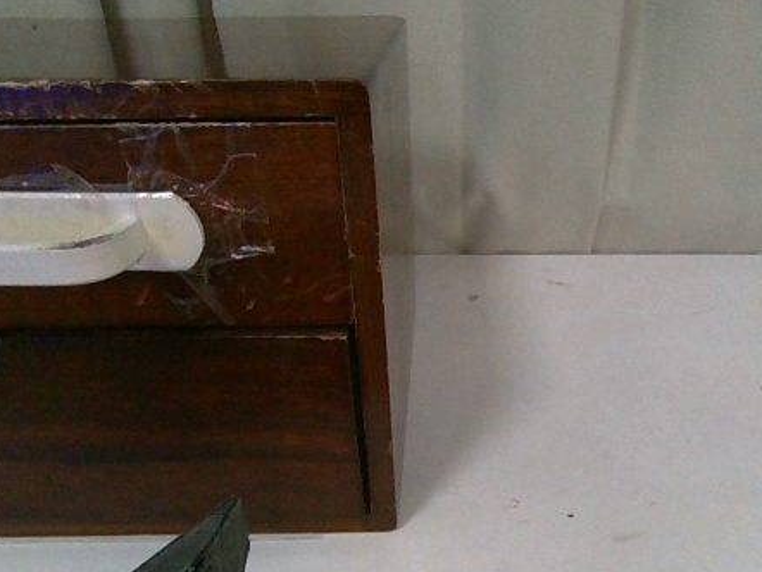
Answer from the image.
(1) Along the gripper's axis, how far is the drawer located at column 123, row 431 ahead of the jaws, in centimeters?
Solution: 16.7 cm
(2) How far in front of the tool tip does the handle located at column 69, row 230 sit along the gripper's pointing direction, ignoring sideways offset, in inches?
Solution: 6.4 in
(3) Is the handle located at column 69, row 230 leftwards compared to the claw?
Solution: Yes
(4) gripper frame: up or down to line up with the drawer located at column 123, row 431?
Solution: Down
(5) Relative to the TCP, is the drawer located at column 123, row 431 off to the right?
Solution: No
